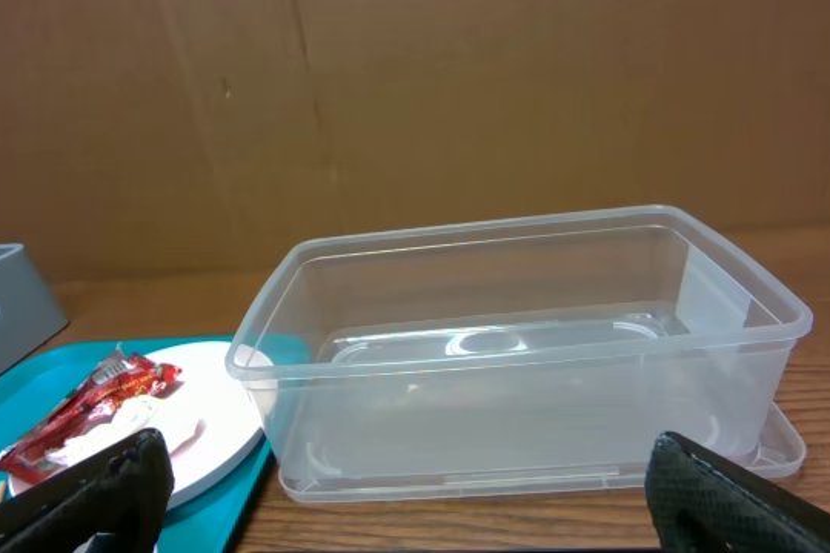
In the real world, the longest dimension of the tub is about 30 centimeters.
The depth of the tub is 25 centimeters.
